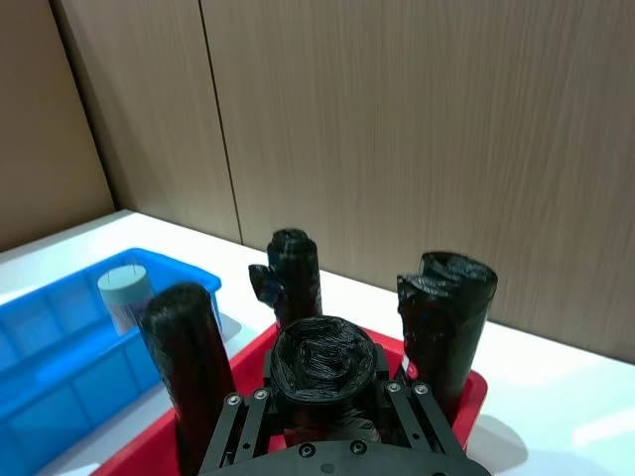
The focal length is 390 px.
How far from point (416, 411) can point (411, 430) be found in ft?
0.049

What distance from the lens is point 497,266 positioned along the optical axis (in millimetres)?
415

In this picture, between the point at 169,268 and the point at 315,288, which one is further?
the point at 169,268

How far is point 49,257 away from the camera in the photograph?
0.700 meters

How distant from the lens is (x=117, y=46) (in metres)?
0.668

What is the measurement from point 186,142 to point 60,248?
32.8 centimetres

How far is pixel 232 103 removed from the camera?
1.840 feet

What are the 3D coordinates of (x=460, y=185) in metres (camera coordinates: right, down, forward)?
(0.151, -0.055, 0.405)

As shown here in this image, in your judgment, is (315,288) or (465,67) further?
(465,67)

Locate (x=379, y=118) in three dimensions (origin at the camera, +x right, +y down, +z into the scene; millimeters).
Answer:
(70, -133, 431)

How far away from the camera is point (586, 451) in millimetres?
296

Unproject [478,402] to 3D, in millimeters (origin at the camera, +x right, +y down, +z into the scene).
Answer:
(109, 109, 259)

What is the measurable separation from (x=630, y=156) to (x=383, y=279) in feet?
0.951

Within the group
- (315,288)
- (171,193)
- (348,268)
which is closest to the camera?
(315,288)

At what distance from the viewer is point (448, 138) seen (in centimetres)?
39.3

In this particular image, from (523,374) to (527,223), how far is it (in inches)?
5.72

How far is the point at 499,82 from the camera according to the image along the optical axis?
0.347 m

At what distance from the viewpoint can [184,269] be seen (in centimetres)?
46.4

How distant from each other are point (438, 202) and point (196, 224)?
0.476m

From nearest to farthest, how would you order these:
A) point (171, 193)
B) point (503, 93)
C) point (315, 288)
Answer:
point (315, 288) < point (503, 93) < point (171, 193)

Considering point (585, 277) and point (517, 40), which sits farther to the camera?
point (585, 277)

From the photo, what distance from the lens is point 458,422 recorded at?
0.246m

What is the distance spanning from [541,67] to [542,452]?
310 millimetres
